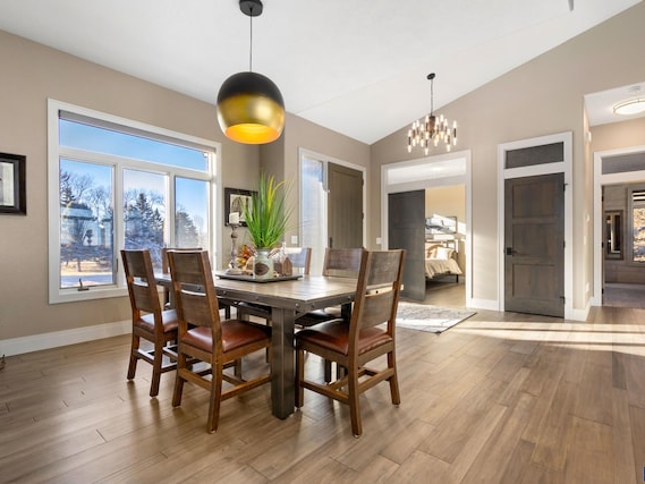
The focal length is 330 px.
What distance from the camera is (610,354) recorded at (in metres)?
3.04

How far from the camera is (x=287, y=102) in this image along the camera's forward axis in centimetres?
466

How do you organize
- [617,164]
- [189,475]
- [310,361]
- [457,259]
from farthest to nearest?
[457,259] > [617,164] > [310,361] > [189,475]

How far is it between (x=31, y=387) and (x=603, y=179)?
7762mm

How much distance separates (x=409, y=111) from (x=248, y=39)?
123 inches

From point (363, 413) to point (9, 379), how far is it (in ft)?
8.78

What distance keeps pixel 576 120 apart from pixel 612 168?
1860 mm

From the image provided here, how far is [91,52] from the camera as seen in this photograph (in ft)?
11.1

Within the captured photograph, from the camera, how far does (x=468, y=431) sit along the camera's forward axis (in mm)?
1814

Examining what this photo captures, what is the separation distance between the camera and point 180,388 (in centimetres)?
210

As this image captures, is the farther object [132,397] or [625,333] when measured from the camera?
[625,333]

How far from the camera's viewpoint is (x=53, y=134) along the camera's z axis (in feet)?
10.8

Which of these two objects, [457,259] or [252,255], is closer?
[252,255]

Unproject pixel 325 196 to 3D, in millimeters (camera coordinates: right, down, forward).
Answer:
(63, -761, 5586)

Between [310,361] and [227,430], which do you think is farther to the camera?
[310,361]

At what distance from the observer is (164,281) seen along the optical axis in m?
2.56

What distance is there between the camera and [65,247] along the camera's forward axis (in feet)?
11.4

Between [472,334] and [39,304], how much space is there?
446cm

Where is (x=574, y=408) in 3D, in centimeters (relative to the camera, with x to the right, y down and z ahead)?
(158, 105, 205)

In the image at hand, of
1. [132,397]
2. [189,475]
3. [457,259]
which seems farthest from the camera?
[457,259]

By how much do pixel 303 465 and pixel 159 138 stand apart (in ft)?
12.7

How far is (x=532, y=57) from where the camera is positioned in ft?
15.3

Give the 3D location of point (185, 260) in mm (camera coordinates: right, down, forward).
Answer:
(-775, 103, 1907)
